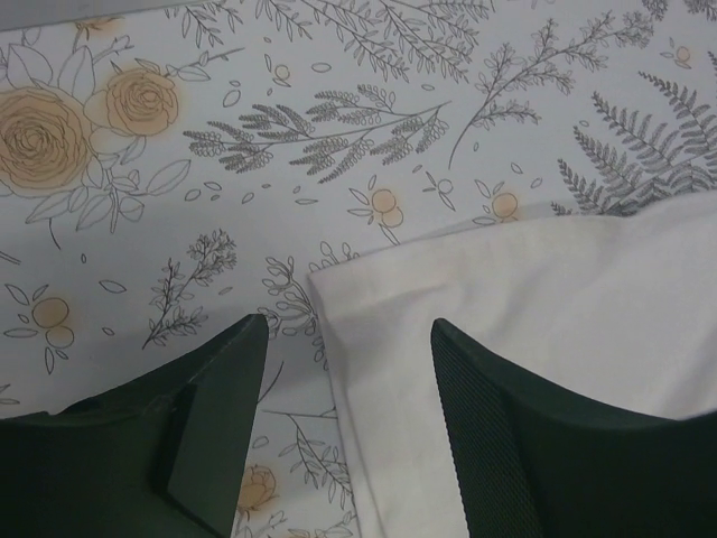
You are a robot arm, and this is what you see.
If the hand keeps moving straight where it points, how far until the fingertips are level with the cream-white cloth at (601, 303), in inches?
approximately 1.7 in

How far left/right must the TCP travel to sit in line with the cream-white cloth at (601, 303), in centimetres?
12.4 cm right

